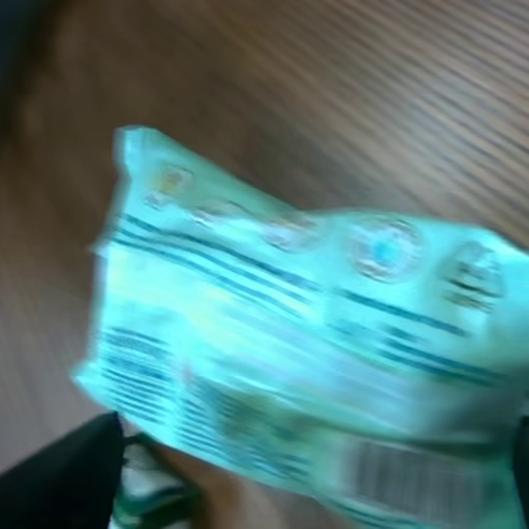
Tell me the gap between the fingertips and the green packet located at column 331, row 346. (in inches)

The gap is 0.9 inches.

